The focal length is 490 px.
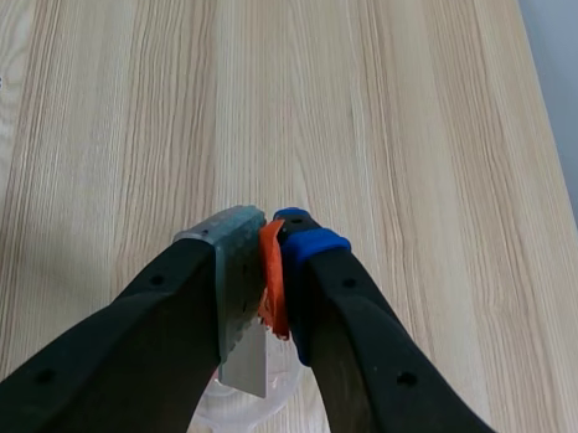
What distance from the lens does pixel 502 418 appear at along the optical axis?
1.435 ft

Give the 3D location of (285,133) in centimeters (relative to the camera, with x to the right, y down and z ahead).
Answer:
(-0.3, -8.3, 48.4)

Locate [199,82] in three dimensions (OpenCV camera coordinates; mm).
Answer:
(-88, -131, 480)

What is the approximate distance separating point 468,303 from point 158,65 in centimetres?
38.2

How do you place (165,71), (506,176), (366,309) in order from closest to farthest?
1. (366,309)
2. (165,71)
3. (506,176)

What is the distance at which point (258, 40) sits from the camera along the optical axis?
0.51m

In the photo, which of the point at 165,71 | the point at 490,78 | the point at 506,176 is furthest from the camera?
the point at 490,78

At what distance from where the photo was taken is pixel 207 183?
44.8cm

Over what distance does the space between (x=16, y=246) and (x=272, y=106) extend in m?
0.26

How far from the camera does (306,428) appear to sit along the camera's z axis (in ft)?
1.30

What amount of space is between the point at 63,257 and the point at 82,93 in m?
0.15

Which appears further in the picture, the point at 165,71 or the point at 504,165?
the point at 504,165

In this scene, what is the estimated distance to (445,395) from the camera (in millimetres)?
62

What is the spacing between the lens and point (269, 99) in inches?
19.40

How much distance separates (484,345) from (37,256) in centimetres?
40.4

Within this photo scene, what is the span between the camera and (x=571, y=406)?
1.500 feet

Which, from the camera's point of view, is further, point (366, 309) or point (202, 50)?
point (202, 50)

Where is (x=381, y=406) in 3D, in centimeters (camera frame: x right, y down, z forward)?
(1.2, 2.4, 6.1)

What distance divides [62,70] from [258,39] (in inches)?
7.62

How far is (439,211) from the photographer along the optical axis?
0.50m

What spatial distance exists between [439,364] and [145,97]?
1.213 ft

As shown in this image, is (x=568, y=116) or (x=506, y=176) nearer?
(x=506, y=176)

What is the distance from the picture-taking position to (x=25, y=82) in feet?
1.44
